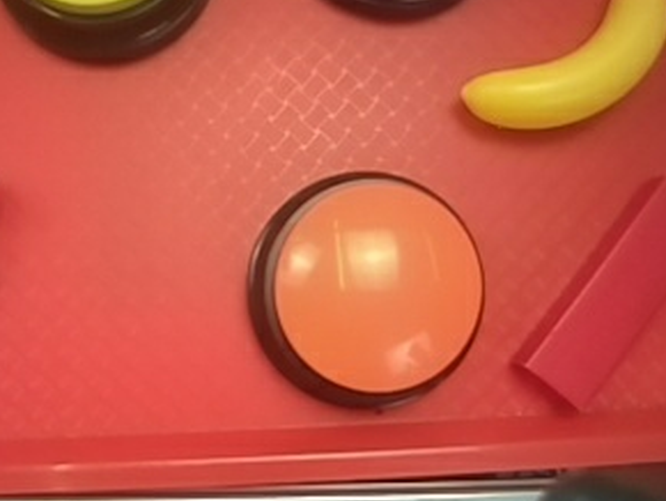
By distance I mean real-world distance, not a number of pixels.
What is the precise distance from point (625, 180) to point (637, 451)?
10.9 centimetres

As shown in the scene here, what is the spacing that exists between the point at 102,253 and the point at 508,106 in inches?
6.61

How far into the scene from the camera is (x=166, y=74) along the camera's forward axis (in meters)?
0.306

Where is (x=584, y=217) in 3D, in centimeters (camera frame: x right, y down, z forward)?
(10.2, -1.4, 31.9)

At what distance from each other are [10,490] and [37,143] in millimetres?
137

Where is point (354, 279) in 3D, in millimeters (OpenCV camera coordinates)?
(8, 10, 268)

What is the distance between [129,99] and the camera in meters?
0.303

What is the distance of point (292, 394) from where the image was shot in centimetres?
29.7

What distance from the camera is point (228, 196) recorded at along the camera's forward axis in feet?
0.993

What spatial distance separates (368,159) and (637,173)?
11.0 centimetres

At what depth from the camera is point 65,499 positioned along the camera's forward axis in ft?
0.933

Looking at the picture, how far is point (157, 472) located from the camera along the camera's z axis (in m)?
0.277

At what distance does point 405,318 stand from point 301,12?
0.134m

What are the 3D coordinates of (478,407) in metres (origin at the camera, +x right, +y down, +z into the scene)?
(0.058, 0.062, 0.304)

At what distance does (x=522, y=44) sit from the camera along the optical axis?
323mm

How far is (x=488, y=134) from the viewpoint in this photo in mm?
318

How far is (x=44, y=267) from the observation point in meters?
0.290

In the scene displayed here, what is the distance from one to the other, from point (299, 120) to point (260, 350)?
0.093 metres
